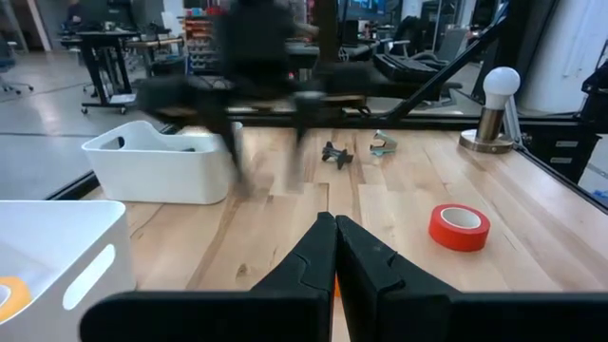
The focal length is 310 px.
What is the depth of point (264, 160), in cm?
59.4
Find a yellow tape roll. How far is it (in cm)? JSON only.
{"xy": [15, 297], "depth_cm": 25.7}
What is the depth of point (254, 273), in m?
0.326
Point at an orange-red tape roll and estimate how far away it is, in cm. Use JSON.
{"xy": [459, 226], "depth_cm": 38.5}
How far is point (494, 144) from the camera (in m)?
0.644
